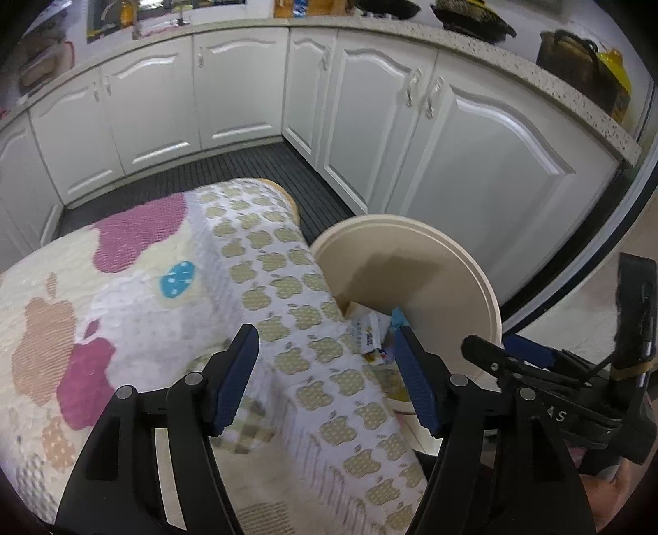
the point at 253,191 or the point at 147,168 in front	the point at 253,191
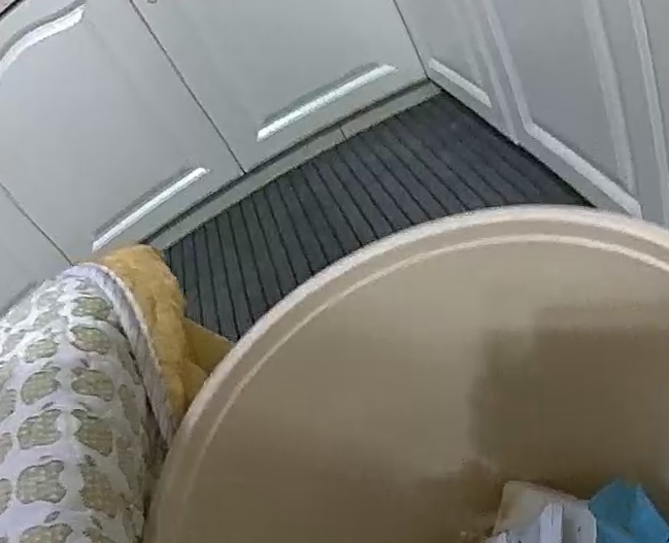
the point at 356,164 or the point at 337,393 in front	the point at 337,393
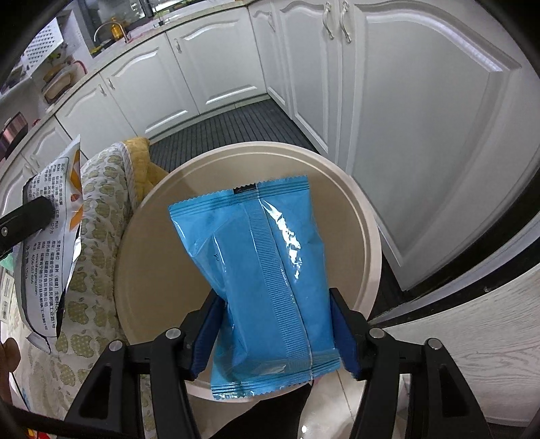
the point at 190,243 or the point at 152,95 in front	the point at 190,243
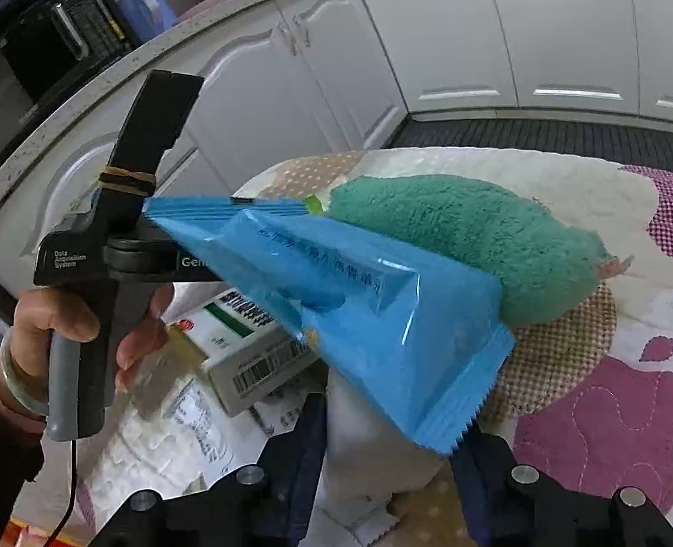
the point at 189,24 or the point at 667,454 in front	the point at 667,454
